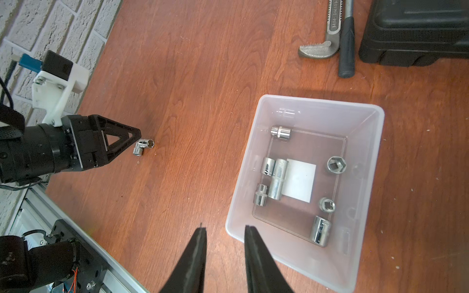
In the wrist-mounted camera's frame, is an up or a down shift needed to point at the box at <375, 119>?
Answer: Up
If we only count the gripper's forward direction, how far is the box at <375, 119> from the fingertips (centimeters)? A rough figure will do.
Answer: 8 centimetres
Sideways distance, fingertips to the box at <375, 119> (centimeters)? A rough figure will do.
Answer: 13 centimetres right
